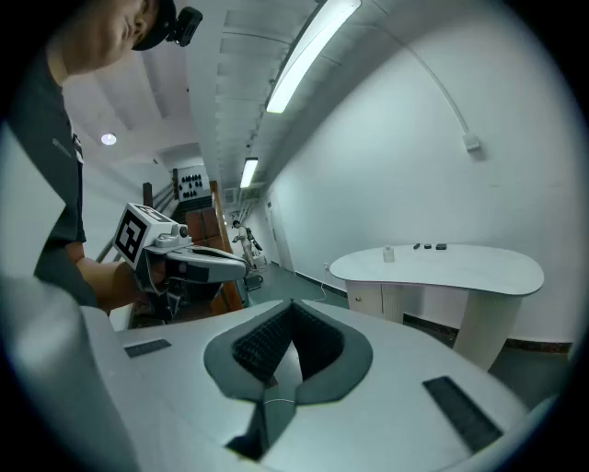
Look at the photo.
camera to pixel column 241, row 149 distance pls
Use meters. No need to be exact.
2.1

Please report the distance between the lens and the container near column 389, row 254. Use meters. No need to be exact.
0.7

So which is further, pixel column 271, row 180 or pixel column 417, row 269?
pixel column 271, row 180

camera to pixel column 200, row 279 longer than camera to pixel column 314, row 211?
No.

